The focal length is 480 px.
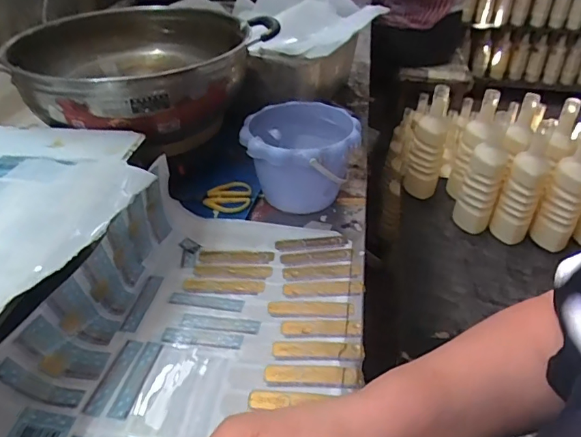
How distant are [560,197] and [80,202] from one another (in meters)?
0.873

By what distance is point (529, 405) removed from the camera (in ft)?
1.093

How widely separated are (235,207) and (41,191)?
0.251 meters

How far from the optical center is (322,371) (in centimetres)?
45.5

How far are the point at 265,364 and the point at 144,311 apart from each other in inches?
5.96

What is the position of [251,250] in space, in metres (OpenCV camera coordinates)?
(-0.049, 0.041, 0.606)

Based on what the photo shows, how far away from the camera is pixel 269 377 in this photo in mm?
450

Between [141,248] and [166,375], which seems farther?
[141,248]

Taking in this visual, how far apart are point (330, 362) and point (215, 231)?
25.1 centimetres

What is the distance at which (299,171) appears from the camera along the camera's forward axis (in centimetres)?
59.1

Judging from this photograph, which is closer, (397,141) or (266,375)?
(266,375)

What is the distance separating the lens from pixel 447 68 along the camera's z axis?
6.655 feet

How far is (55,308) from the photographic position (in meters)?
0.455

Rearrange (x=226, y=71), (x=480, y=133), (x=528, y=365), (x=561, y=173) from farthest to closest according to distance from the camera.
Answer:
(x=480, y=133) > (x=561, y=173) > (x=226, y=71) > (x=528, y=365)

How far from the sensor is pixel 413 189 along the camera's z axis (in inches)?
46.00

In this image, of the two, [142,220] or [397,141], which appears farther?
[397,141]

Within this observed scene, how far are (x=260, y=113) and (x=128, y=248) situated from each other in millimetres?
269

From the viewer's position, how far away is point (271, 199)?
68.2cm

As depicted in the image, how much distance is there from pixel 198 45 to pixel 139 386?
536 mm

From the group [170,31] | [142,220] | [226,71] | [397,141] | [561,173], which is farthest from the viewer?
[397,141]

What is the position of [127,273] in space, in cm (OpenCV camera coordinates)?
(-18.3, 6.2, 53.8)

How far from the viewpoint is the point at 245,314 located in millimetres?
517

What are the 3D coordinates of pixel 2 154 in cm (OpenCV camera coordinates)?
(-32.6, -7.2, 54.3)
